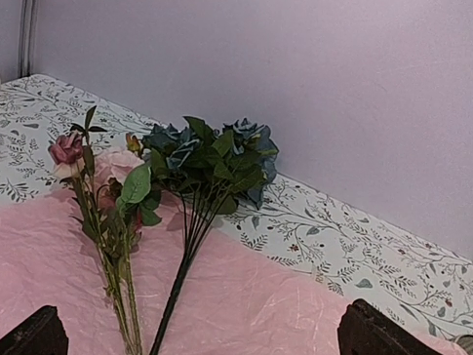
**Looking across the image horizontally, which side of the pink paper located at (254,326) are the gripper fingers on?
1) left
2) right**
1)

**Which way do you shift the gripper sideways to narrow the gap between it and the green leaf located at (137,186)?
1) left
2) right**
1)

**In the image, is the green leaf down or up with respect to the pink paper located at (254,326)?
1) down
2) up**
2)

